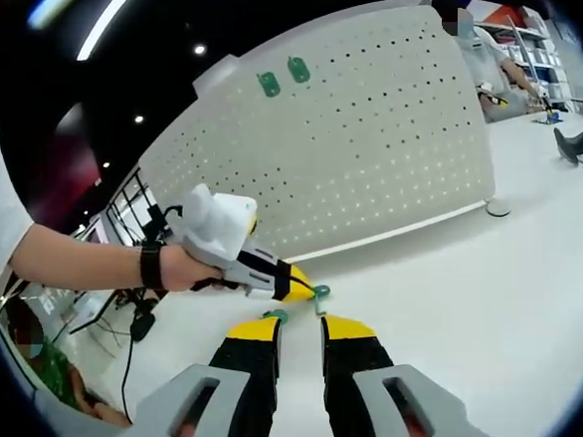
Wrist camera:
**Please identify which of the spot at (x=403, y=190) and the spot at (x=155, y=280) is nearest the camera.**
The spot at (x=155, y=280).

**Between the spot at (x=419, y=180) and the spot at (x=345, y=312), which is at greater depth?**
The spot at (x=419, y=180).

**How much greater is the camera distance to the spot at (x=149, y=147) than to the spot at (x=462, y=127)? [inches]**
6.8 inches.

**How far away does the spot at (x=225, y=142) sit from the point where this was shot? [inches]**
13.8 inches.

**How far does the spot at (x=149, y=147) sit from the spot at (x=462, y=127)? [inches]**
25.0 inches.

